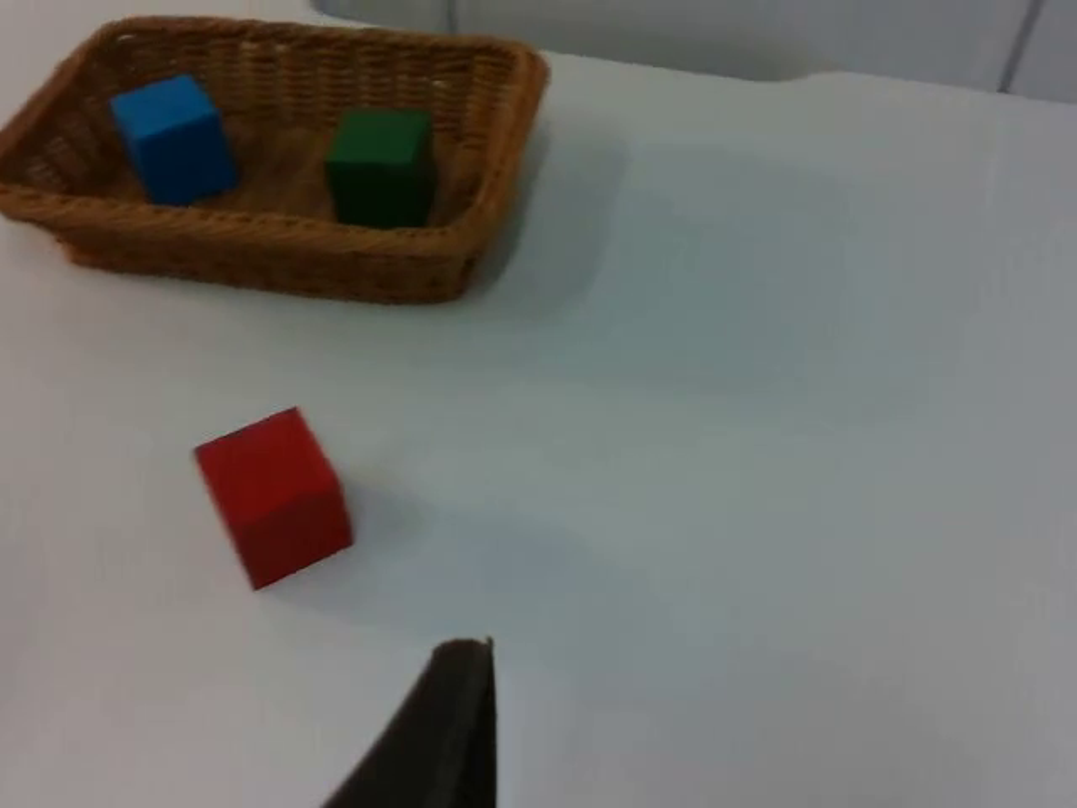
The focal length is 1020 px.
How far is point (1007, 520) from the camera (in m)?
0.468
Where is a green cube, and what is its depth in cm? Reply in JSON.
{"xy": [379, 164], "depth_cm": 55.5}
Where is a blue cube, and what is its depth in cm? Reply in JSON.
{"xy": [165, 118], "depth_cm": 58.6}
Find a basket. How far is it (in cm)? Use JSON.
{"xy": [281, 79], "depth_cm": 65.5}
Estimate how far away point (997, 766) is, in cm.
39.4
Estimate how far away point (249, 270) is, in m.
0.566
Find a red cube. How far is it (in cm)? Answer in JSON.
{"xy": [275, 487], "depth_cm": 42.7}
